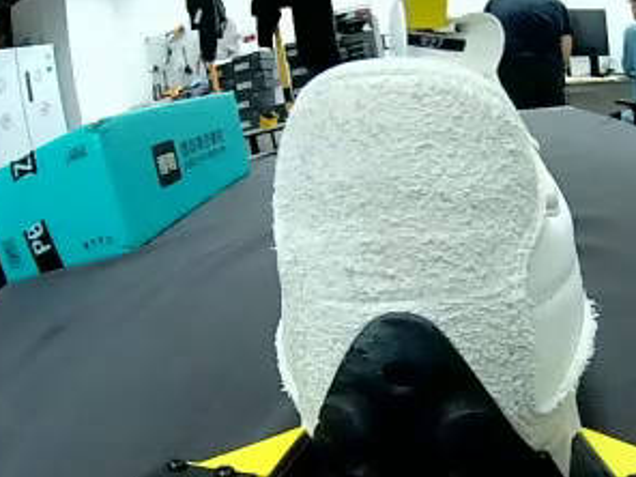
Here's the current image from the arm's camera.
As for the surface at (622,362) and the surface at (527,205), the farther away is the surface at (622,362).
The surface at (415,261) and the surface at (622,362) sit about 5 inches from each other.
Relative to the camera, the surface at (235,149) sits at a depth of 31 inches.
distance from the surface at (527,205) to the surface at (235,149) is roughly 30 inches
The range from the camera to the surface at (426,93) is 3 inches.
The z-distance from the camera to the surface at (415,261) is 3 inches.
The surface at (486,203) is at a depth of 3 inches.
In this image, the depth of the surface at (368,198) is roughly 3 inches.
